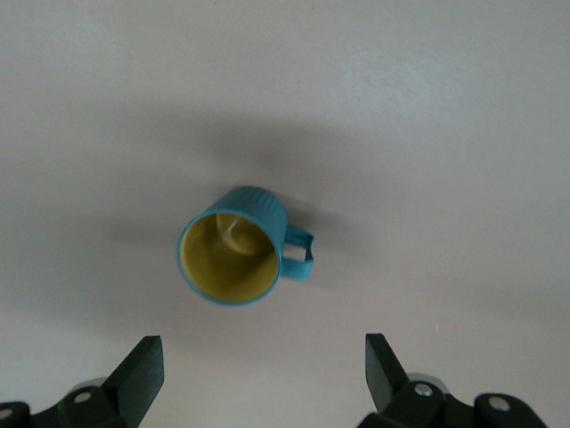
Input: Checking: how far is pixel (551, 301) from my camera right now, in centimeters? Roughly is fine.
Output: 35
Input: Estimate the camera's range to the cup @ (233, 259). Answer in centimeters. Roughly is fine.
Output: 35
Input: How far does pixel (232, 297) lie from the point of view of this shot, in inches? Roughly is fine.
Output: 11
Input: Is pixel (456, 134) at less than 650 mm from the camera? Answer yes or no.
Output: yes
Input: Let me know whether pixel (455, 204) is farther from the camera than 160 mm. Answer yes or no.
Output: yes
